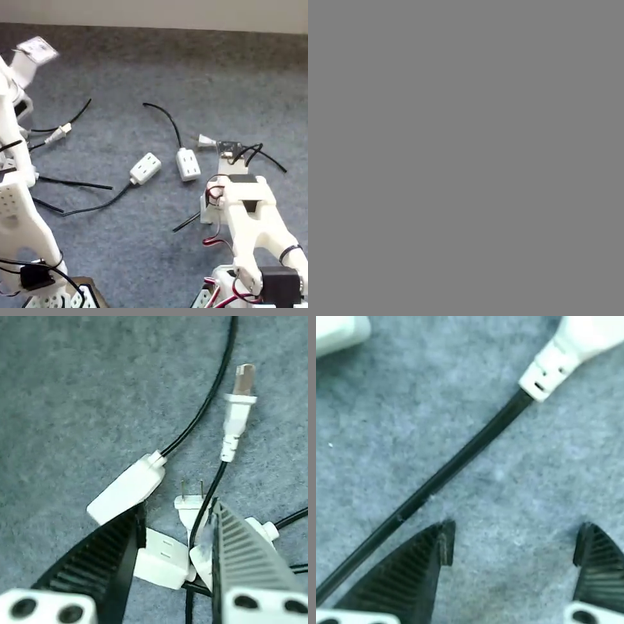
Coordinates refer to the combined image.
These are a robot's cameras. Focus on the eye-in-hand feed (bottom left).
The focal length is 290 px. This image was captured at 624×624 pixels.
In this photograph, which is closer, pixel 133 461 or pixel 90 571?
pixel 90 571

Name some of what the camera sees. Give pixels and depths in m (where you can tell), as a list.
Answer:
- long plug (236, 412): 0.163 m
- short plug (191, 503): 0.201 m
- flat outlet block (127, 488): 0.186 m
- black cord (202, 412)

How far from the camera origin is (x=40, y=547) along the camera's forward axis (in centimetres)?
24.7

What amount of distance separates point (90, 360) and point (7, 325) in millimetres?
61

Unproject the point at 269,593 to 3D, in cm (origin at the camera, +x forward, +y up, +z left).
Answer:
(7.5, -3.2, -3.0)

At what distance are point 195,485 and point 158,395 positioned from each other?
67 millimetres

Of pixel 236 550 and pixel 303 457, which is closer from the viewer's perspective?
pixel 236 550

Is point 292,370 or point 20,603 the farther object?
point 292,370

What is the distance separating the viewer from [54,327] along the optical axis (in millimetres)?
191

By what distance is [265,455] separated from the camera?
0.185 metres

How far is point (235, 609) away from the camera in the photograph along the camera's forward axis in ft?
0.234

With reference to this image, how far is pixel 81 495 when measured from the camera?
22.3cm

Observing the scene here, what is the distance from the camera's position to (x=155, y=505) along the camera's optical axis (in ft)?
0.699

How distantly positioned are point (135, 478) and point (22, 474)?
102 millimetres

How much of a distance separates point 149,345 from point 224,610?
6.23 inches

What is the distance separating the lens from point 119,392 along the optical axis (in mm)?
194

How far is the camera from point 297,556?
20.0 cm

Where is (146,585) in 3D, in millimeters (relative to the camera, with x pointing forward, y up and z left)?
(236, -94, 6)
